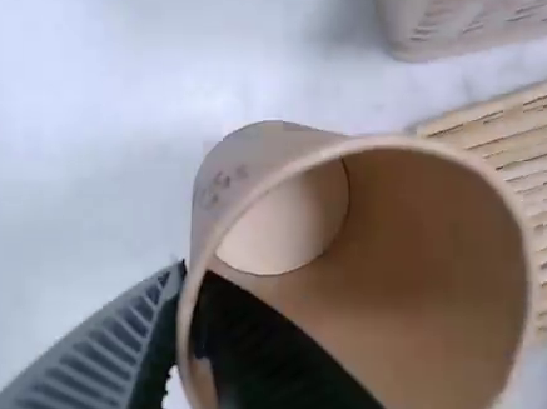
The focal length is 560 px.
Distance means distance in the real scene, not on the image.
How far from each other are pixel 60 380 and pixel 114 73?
195mm

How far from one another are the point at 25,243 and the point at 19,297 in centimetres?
2.8

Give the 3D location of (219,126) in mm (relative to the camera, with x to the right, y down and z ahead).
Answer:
(-24, -35, 256)

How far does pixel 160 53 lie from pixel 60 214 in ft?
0.307

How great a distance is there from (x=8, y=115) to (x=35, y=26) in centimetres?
4.6

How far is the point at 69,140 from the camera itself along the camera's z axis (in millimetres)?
267

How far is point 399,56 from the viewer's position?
9.34 inches

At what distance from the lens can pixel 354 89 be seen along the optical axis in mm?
245

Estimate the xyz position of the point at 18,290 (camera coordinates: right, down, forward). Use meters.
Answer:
(-0.130, 0.044, 0.281)

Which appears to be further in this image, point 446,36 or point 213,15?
point 213,15

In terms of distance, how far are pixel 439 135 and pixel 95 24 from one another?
0.164 metres

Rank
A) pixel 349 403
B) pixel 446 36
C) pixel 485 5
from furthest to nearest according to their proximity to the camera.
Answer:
pixel 446 36 > pixel 485 5 > pixel 349 403

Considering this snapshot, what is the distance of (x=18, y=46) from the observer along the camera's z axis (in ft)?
0.871

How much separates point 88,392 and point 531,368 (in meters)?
0.210

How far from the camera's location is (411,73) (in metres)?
0.241

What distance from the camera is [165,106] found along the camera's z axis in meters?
0.258

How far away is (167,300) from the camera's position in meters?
0.119

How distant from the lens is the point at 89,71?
0.262 m

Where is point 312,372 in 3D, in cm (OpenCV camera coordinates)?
(0.7, 2.9, 10.1)

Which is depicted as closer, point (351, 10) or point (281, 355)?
point (281, 355)

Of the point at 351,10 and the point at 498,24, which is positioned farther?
the point at 351,10

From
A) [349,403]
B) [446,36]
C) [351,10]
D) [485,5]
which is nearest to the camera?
[349,403]

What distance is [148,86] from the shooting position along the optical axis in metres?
0.258
